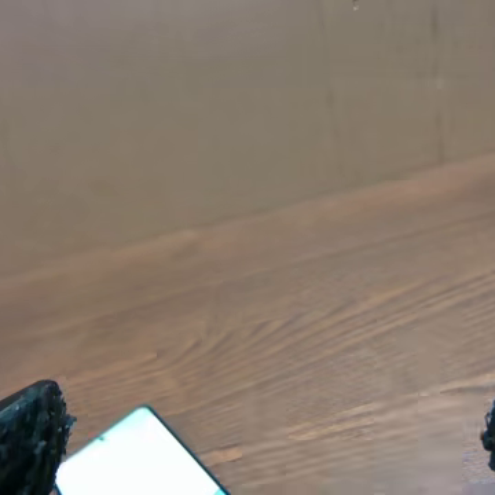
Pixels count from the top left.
Query: Give me the in-plane correction for aiming the gripper at the phone at <138, 459>. I need it in inches. Leave out the unit. Use signs: + is left and down.
Result: (3.9, 7.3)
Query: Checking: how far is the phone at <138, 459> from my camera right now? I need it in inches. Leave out the unit.
Result: 11.7
